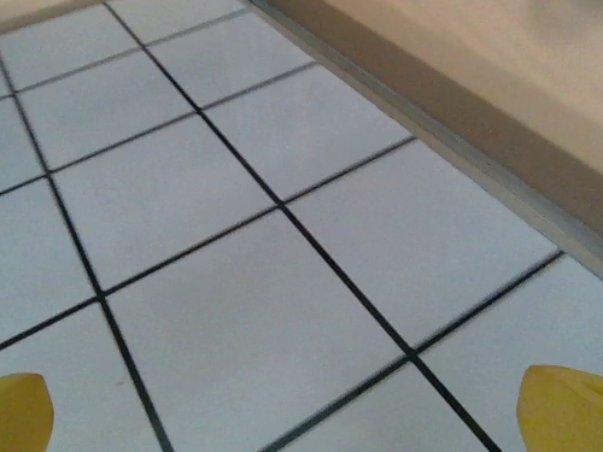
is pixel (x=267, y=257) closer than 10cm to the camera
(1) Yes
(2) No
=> 2
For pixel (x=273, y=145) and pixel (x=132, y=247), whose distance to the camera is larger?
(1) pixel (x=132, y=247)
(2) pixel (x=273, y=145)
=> 2
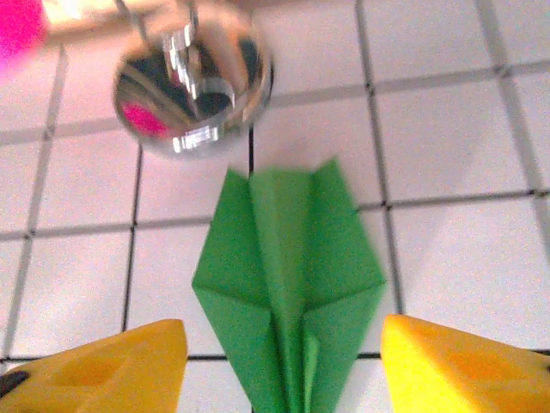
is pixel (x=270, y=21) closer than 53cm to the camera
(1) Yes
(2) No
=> 1
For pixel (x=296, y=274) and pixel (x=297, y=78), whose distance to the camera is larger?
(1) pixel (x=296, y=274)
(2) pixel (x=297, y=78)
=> 2
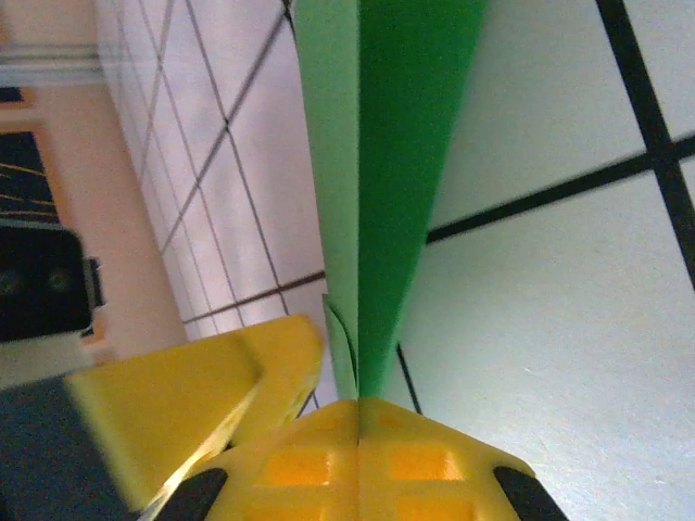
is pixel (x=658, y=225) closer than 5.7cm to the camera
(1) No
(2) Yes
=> 1
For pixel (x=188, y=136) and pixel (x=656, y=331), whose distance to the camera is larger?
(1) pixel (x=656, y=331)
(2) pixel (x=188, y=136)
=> 2
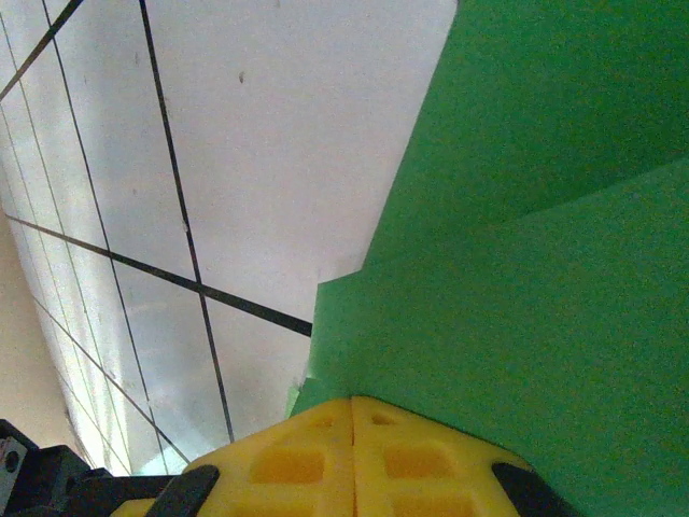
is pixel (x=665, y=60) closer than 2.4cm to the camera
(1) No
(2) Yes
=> 1
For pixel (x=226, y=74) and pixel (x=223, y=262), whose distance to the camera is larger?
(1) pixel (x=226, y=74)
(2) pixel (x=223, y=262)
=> 2
